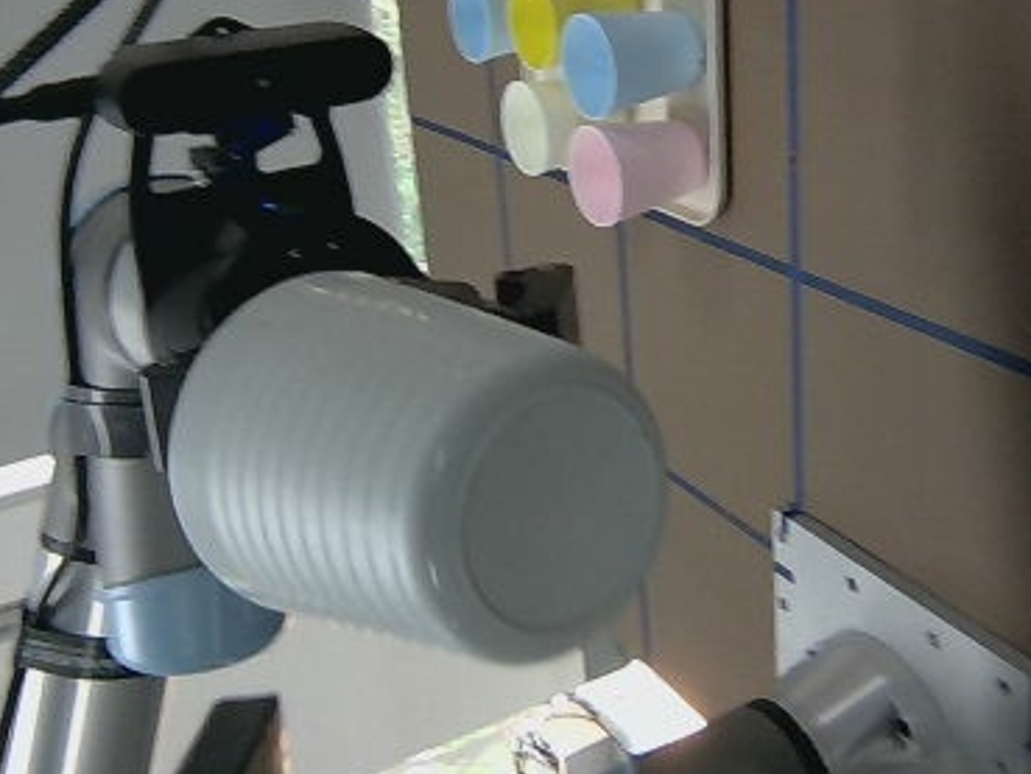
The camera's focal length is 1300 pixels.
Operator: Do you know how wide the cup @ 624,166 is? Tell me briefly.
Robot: About 66 mm.
